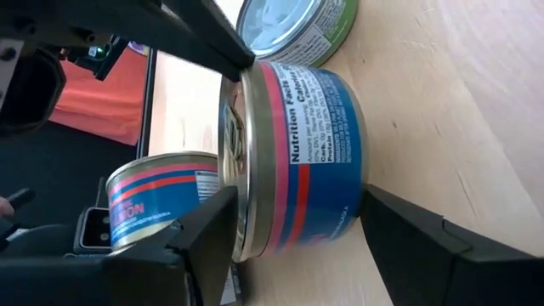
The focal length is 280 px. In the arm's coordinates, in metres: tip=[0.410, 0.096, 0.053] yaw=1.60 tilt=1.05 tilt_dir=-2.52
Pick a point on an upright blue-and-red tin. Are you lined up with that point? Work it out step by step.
Upright blue-and-red tin: at (303, 157)
Where the gripper would land, going straight down: (295, 201)
Error right in the picture ≈ 0.018 m
Error up in the picture ≈ 0.007 m
Picture right, in the arm's axes = (cos(yaw), sin(yaw)) = (cos(1.60), sin(1.60)) = (-0.029, 1.000)
Picture up, in the arm's axes = (-sin(yaw), cos(yaw)) = (-1.000, -0.029)
Move = error right · picture right + error up · picture up = 0.018 · (-0.029, 1.000) + 0.007 · (-1.000, -0.029) = (-0.008, 0.018) m
New position = tip + move = (0.410, 0.096) + (-0.008, 0.018) = (0.402, 0.114) m
Distance to move = √((-0.008)² + 0.018²) = 0.01970 m
Lined up (within 0.02 m)? 0.01970 < 0.02, so yes
